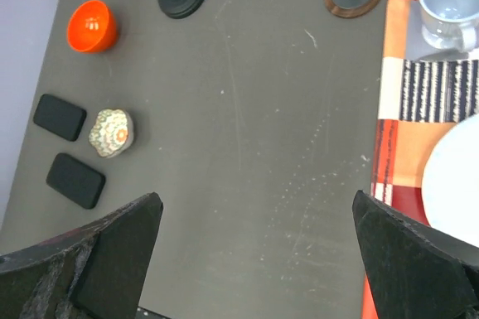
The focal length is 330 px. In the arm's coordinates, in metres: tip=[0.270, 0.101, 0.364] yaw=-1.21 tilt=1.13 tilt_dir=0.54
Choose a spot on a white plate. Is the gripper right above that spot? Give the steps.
White plate: at (476, 182)
Spot straight below the gripper: (346, 219)
Gap right in the image ≈ 0.163 m
Gap up in the image ≈ 0.041 m
Image right, in the arm's axes = (cos(yaw), sin(yaw)) = (cos(-1.21), sin(-1.21)) = (0.353, -0.936)
Image up, in the arm's axes = (-sin(yaw), cos(yaw)) = (0.936, 0.353)
Move = gap right × image right + gap up × image up = 0.163 × (0.353, -0.936) + 0.041 × (0.936, 0.353) = (0.096, -0.138) m
Target = tip + move = (0.270, 0.101) + (0.096, -0.138) = (0.366, -0.037) m
Length of the move = √(0.096² + (-0.138)²) = 0.168 m
Lined up (within 0.02 m)? 0.168 ≥ 0.02, so no
